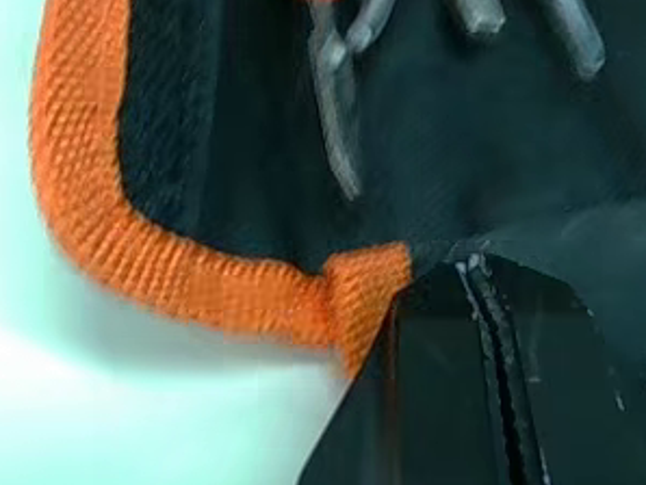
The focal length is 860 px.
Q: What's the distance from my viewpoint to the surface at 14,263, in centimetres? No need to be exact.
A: It's 11 centimetres away.
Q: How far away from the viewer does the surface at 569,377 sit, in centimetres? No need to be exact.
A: Roughly 7 centimetres.
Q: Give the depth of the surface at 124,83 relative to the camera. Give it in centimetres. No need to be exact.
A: It's 10 centimetres away.
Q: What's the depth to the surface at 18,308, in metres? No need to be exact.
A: Roughly 0.11 metres.
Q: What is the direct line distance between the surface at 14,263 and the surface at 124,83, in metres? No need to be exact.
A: roughly 0.03 metres
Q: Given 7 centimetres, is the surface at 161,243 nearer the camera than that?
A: no
